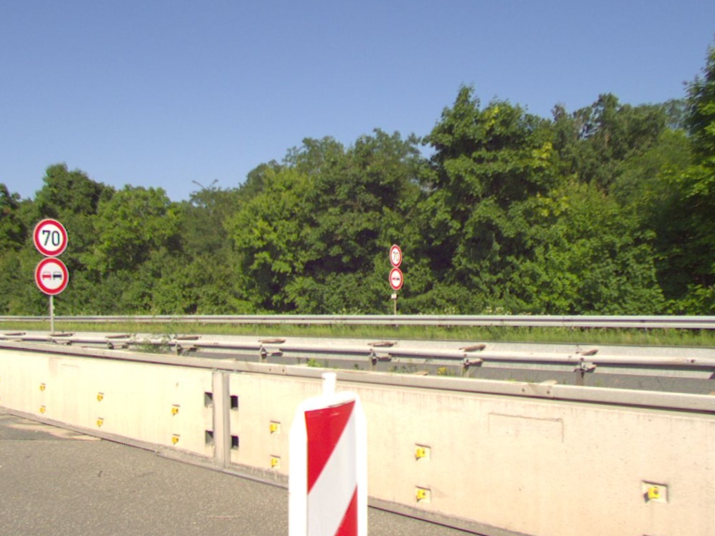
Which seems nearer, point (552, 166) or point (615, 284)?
point (615, 284)

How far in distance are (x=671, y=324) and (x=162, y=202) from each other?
30.5 meters

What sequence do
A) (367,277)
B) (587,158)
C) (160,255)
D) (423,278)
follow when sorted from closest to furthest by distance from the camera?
(423,278), (367,277), (160,255), (587,158)

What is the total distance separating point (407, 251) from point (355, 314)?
10.8 ft

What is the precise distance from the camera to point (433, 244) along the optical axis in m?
27.5

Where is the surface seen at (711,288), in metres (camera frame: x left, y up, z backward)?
(-11.80, -0.68, -23.85)

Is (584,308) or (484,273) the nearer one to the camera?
(584,308)

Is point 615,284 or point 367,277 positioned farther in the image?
point 367,277

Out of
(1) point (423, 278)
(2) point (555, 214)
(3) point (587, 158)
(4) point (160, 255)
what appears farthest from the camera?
(3) point (587, 158)

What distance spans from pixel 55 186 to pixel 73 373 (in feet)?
132

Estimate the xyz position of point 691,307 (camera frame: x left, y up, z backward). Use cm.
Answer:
(-1000, -116, -2140)

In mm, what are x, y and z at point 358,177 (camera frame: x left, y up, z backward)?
(-30, 3599, -28652)

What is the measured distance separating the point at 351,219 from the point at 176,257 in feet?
54.5

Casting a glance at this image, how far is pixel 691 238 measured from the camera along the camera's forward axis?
2327cm

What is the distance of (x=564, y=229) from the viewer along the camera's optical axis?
2332 centimetres

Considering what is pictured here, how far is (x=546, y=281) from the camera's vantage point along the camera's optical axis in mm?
23315

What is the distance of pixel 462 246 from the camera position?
1138 inches

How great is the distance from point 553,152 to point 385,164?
739 centimetres

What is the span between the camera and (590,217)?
23.4 m

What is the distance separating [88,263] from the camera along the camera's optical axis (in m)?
39.3

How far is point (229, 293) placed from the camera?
34.9 m

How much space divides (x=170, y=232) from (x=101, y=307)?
593 cm

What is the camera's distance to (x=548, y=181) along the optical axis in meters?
24.7
